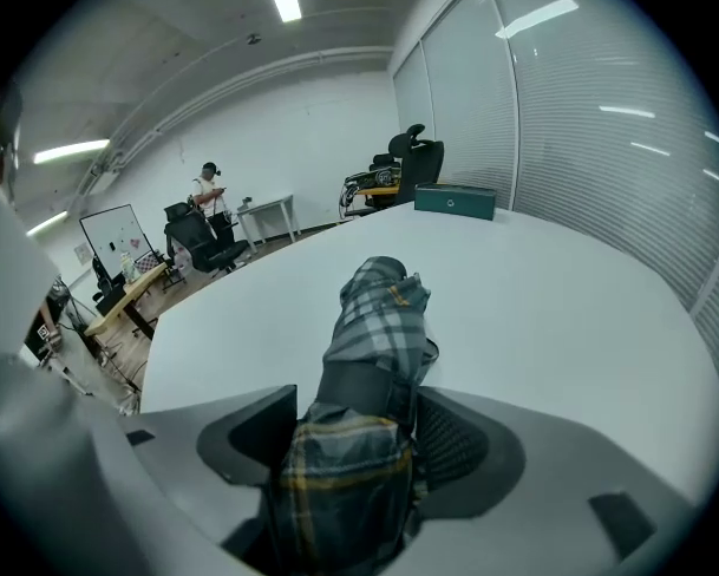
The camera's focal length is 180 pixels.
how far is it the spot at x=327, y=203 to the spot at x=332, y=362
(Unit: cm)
318 cm
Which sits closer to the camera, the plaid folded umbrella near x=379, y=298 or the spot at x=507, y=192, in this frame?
the plaid folded umbrella near x=379, y=298
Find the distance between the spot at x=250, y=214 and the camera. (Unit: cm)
270 cm
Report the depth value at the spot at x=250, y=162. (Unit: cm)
226 cm
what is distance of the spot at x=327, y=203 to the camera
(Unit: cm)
285 cm
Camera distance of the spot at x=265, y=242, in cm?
304 cm
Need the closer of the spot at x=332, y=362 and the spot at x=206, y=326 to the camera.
the spot at x=332, y=362
